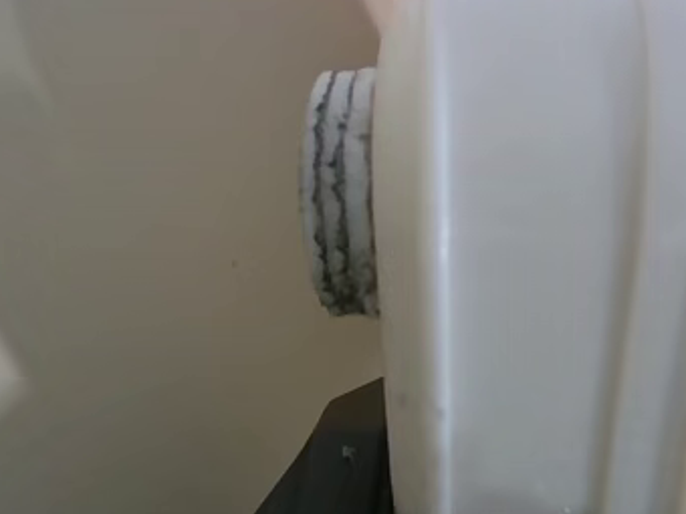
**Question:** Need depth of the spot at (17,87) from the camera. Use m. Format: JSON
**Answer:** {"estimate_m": 0.097}

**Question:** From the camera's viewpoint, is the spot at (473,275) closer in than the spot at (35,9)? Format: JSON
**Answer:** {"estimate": true}

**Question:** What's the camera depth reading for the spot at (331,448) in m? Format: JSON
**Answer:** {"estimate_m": 0.073}

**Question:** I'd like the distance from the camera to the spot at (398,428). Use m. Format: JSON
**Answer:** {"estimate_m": 0.060}

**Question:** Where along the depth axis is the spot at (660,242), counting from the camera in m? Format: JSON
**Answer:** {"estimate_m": 0.055}

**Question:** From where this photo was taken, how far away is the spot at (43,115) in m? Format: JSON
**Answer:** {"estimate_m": 0.098}

